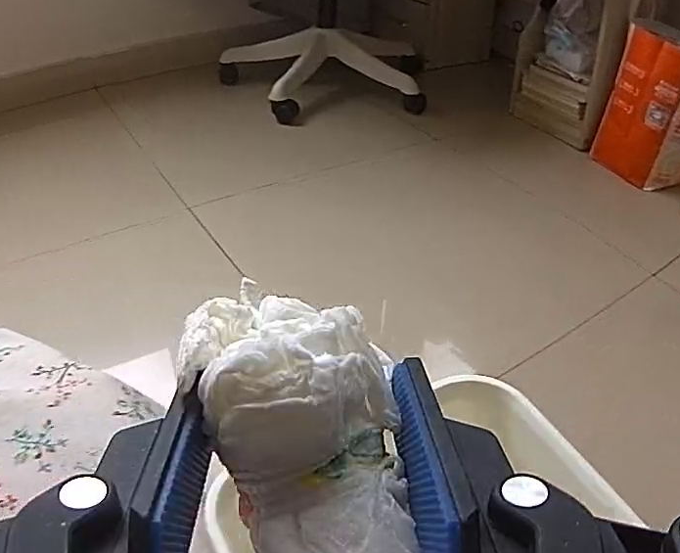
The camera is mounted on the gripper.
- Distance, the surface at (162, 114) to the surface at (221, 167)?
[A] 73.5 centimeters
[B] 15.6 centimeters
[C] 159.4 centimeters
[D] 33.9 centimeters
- D
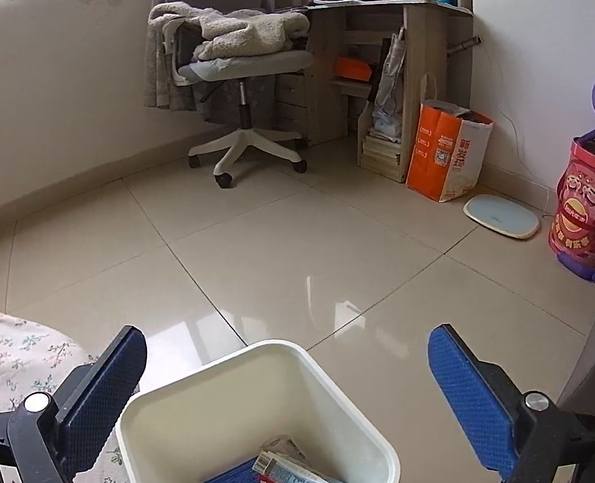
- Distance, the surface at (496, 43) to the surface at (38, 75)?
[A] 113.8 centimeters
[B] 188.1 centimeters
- B
